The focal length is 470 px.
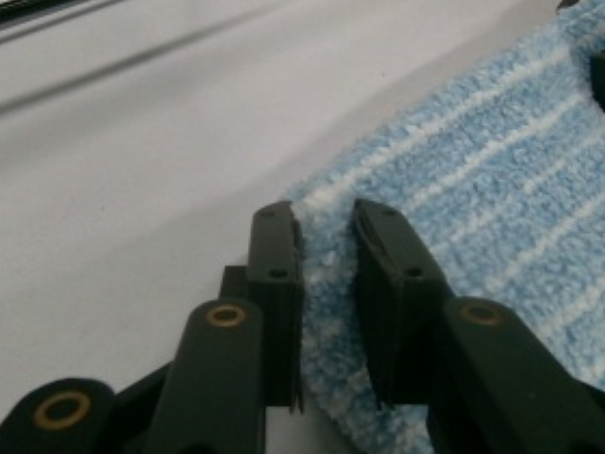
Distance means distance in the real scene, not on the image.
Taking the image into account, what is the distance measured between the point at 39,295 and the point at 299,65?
9.4cm

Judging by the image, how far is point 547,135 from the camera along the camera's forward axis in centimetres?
12.7

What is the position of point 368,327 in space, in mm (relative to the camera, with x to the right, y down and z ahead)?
(12, 18, 87)

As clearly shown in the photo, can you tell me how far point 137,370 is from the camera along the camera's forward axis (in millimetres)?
99

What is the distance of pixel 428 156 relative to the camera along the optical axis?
114 mm

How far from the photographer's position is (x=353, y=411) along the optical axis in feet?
0.29

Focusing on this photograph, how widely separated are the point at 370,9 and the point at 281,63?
0.136 ft

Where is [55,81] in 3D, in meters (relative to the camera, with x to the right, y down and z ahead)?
(-0.066, -0.039, 0.119)

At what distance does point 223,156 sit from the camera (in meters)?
0.12

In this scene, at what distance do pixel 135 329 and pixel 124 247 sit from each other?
0.77 inches

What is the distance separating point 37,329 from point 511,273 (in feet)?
0.34

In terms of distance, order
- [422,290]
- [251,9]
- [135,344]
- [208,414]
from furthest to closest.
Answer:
[251,9]
[135,344]
[422,290]
[208,414]

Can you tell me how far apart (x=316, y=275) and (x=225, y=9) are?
0.309 ft

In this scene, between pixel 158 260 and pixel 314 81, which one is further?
pixel 314 81

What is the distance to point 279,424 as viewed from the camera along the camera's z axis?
92mm

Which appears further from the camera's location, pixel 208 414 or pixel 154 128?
pixel 154 128

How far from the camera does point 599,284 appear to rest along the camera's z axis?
11.0 cm

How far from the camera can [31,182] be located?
0.354 feet

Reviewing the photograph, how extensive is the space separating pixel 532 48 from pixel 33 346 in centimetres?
15.1

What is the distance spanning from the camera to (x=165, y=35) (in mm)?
133

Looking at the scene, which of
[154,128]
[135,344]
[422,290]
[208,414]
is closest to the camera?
[208,414]

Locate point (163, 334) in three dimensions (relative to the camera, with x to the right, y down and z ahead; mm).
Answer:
(-31, 24, 103)

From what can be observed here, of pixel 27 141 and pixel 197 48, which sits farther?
pixel 197 48
